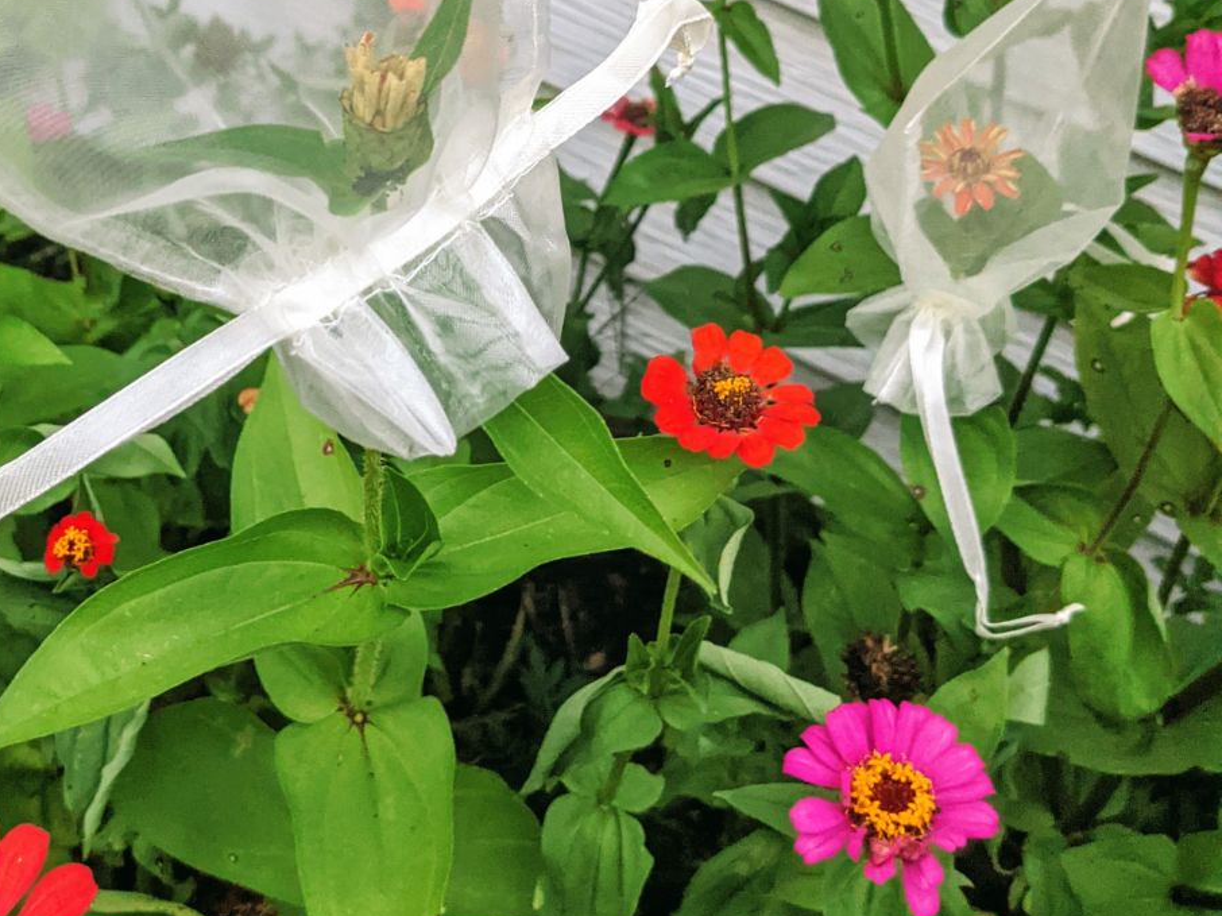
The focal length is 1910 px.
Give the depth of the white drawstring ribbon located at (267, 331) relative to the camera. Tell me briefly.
Somewhere near 0.377 m.
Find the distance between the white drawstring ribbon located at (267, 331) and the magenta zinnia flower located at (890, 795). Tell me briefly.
approx 0.185 m
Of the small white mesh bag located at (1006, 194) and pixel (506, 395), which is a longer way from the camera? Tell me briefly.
The small white mesh bag located at (1006, 194).
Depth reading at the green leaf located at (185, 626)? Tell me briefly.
The green leaf located at (185, 626) sits about 0.396 m away.
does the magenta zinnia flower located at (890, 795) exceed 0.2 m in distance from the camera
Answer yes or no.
Yes
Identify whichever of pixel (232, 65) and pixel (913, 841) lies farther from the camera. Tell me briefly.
Pixel (913, 841) is farther.
